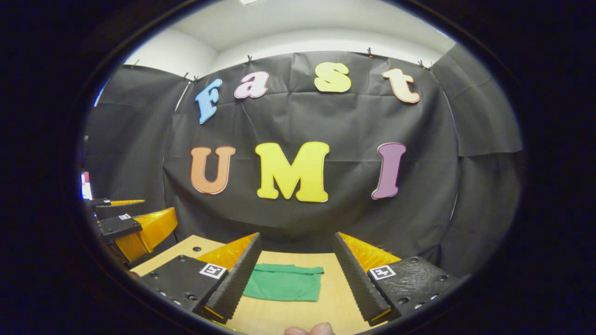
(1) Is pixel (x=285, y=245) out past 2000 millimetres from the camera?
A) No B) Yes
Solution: A
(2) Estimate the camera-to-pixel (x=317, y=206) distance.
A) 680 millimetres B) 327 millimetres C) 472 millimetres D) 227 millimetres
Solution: A
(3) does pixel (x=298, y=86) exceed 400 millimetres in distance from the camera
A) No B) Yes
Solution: B
